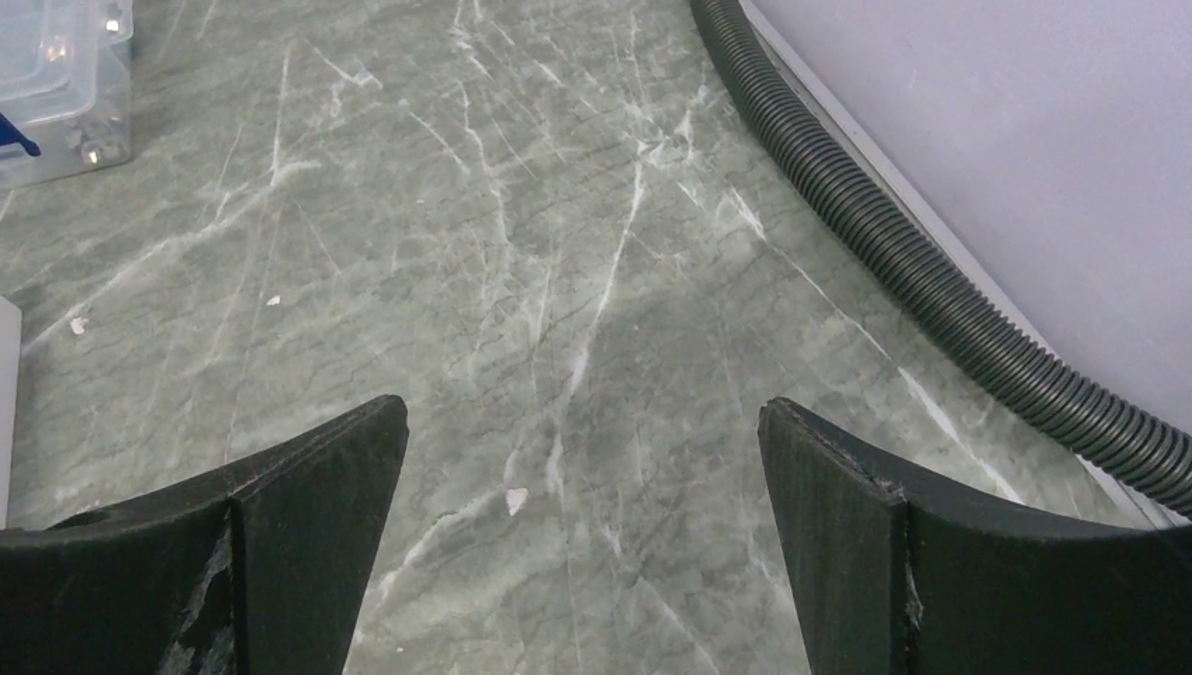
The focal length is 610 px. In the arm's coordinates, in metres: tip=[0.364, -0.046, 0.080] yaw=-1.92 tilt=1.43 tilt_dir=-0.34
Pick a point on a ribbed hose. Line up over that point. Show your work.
Ribbed hose: at (1119, 436)
Going straight down, the gripper lands at: (594, 501)
Offset right in the image ≈ 0.182 m
Offset up in the image ≈ 0.018 m
Image right, in the arm's axes = (cos(yaw), sin(yaw)) = (cos(-1.92), sin(-1.92)) = (-0.342, -0.940)
Image up, in the arm's axes = (-sin(yaw), cos(yaw)) = (0.940, -0.342)
Move = offset right × image right + offset up × image up = 0.182 × (-0.342, -0.940) + 0.018 × (0.940, -0.342) = (-0.045, -0.177) m
New position = tip + move = (0.364, -0.046) + (-0.045, -0.177) = (0.319, -0.223) m
Length of the move = √((-0.045)² + (-0.177)²) = 0.183 m
Lined up to begin with (within 0.02 m)? 0.183 ≥ 0.02, so no
